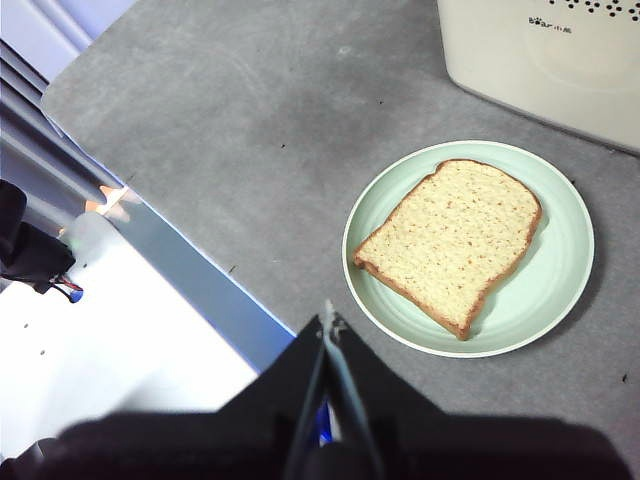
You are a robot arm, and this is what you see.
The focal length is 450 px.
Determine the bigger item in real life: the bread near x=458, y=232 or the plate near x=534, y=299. the plate
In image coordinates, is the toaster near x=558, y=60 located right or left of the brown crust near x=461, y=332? right
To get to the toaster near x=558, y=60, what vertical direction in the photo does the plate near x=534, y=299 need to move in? up
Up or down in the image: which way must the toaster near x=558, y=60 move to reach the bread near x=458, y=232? down
